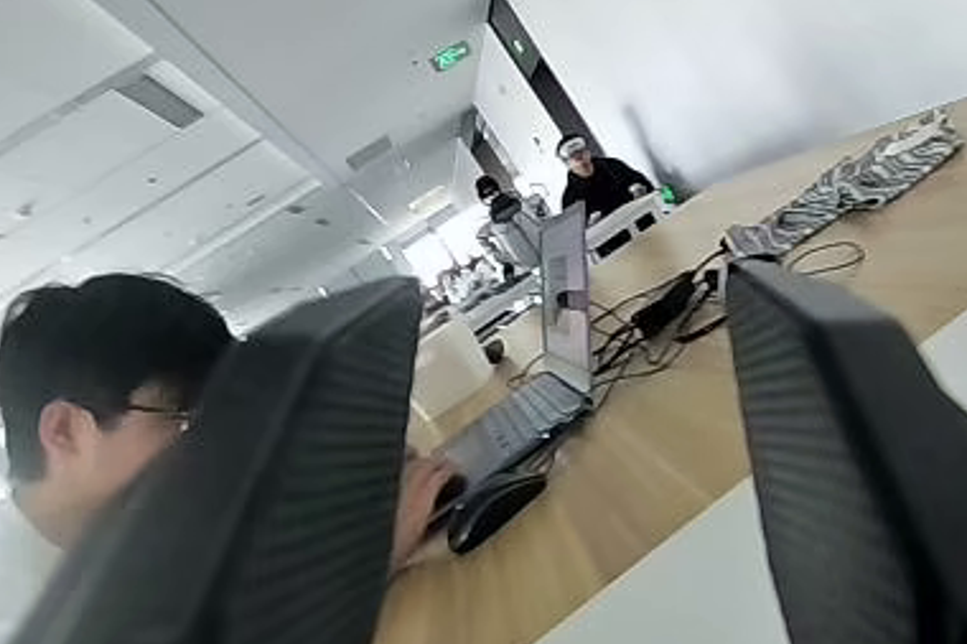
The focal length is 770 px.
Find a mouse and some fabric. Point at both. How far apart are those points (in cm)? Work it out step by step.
Mouse: pixel (502, 497), depth ≈ 79.6 cm
Fabric: pixel (871, 179), depth ≈ 100.7 cm
Gap in the image plane ≈ 59.3 cm
Depth gap = 100.7 − 79.6 = 21.1 cm
Total distance = √(gap in the image plane² + depth gap²) = √(59.3² + 21.1²) = 62.9 cm
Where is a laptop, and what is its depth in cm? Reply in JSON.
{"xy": [548, 403], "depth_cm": 97.7}
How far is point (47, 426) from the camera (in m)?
0.728
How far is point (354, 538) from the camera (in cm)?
7.3
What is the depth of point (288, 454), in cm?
6.3
